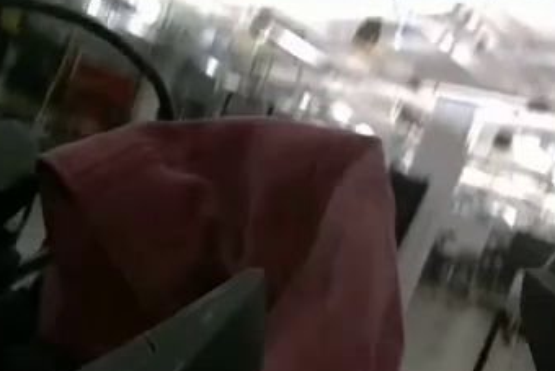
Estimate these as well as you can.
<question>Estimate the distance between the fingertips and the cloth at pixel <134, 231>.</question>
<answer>137 millimeters</answer>
